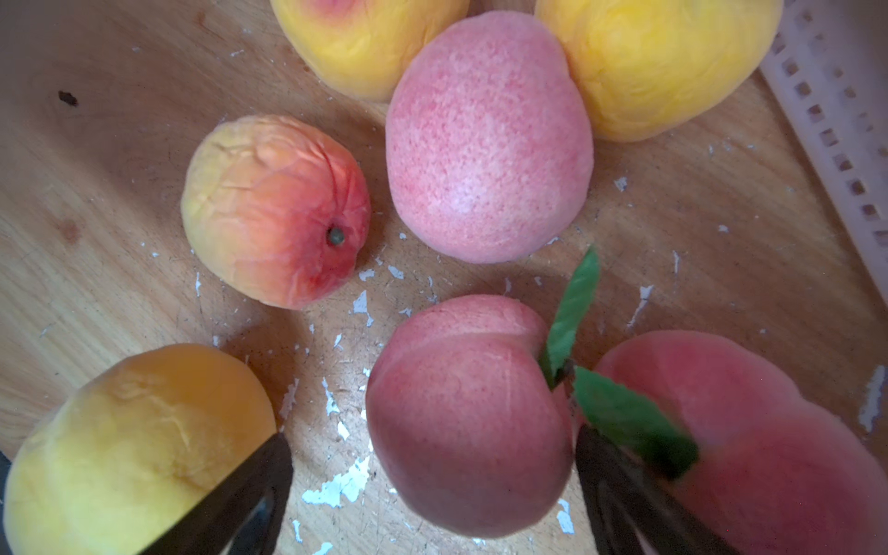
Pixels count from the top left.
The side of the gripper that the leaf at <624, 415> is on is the right.
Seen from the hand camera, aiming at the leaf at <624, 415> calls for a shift up.
